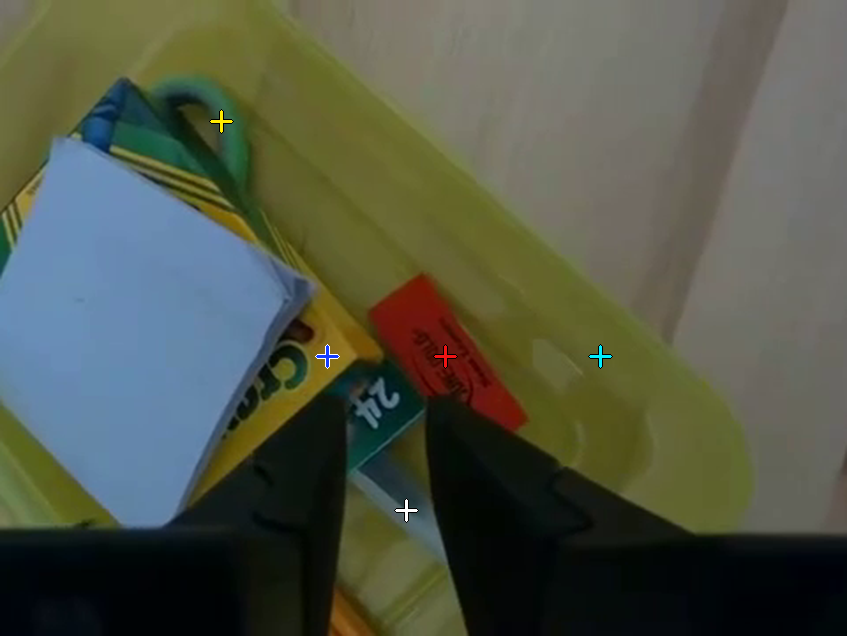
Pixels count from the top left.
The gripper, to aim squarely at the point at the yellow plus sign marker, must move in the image up.
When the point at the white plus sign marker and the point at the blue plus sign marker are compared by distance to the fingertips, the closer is the point at the blue plus sign marker.
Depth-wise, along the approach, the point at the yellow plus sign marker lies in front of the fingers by three inches.
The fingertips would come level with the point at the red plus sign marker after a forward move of two inches.
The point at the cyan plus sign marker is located four inches from the end effector's fingertips.
